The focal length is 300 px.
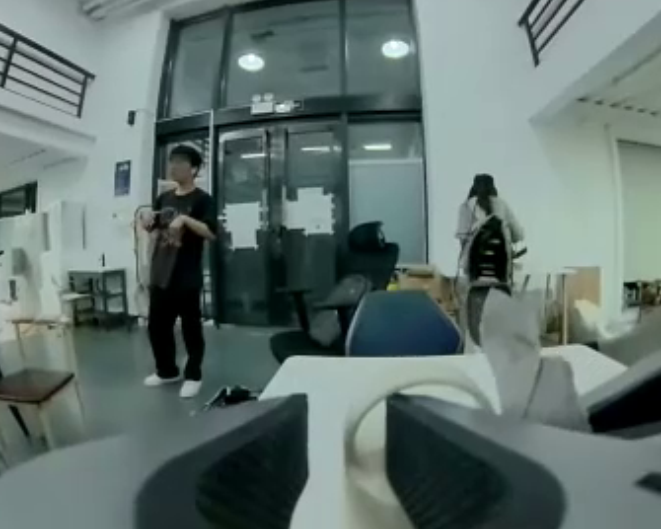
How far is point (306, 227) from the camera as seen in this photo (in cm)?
346.3

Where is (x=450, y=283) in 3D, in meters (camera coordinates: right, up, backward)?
(1.111, -0.181, -2.613)

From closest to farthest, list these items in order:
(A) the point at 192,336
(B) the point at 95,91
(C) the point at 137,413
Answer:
(C) the point at 137,413
(A) the point at 192,336
(B) the point at 95,91

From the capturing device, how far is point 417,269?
9.351ft

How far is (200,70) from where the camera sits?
11.592 feet

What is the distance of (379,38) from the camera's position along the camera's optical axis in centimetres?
318.5

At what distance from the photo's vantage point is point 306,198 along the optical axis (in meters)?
3.441

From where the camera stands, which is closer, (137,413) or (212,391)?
(137,413)

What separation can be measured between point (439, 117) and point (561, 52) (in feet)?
4.688

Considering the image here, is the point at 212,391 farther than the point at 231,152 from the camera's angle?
No

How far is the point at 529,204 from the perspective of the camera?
9.187 feet

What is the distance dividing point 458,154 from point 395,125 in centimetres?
84.9

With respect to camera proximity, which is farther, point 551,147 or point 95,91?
point 95,91

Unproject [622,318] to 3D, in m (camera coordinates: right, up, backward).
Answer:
(3.460, -0.703, -2.604)

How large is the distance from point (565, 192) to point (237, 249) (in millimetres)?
3945

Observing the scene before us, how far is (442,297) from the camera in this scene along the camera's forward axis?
2607 millimetres

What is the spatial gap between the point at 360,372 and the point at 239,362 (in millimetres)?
2315

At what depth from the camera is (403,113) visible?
3201 millimetres

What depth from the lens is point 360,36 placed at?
3.222 metres

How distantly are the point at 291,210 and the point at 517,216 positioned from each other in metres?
2.587

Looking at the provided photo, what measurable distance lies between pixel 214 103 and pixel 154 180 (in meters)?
1.296

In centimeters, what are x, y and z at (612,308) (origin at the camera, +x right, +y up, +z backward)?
(334.2, -58.0, -267.1)

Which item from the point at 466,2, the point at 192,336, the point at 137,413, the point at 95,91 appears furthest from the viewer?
the point at 95,91
